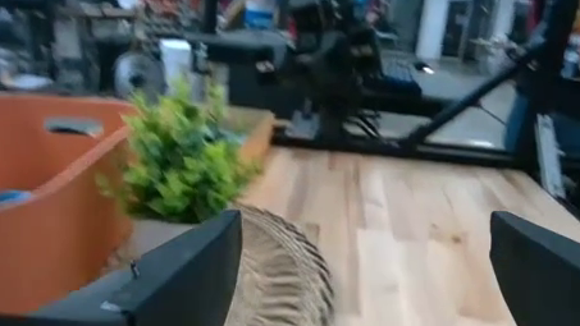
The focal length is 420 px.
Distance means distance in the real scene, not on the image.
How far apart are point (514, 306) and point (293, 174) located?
405mm

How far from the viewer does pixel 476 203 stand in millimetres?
440

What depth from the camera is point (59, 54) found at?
11.038 ft

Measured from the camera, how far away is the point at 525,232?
8.5 cm

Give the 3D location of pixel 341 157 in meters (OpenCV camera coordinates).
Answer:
(0.068, -0.007, 0.541)

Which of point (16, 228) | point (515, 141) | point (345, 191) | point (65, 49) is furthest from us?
point (65, 49)

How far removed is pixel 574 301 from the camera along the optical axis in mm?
70

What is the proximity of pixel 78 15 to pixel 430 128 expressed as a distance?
3396mm

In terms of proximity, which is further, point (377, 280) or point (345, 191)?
point (345, 191)

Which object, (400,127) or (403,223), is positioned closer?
(403,223)

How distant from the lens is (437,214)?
42.0 centimetres

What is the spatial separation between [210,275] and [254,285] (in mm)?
246

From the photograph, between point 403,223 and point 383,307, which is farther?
point 403,223

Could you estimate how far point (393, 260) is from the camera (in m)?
0.353

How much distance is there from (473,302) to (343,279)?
0.101 metres

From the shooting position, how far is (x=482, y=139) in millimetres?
592

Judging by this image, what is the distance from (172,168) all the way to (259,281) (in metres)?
0.109

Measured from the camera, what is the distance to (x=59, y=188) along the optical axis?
0.897 feet

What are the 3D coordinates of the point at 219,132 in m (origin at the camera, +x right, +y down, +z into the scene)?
(-0.048, -0.021, 0.295)

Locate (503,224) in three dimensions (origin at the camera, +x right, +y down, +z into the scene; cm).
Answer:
(5.0, 1.4, 9.3)

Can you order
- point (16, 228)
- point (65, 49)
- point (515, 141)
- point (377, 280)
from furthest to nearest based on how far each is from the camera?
1. point (65, 49)
2. point (515, 141)
3. point (377, 280)
4. point (16, 228)

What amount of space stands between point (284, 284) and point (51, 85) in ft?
12.161

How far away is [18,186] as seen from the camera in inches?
17.76
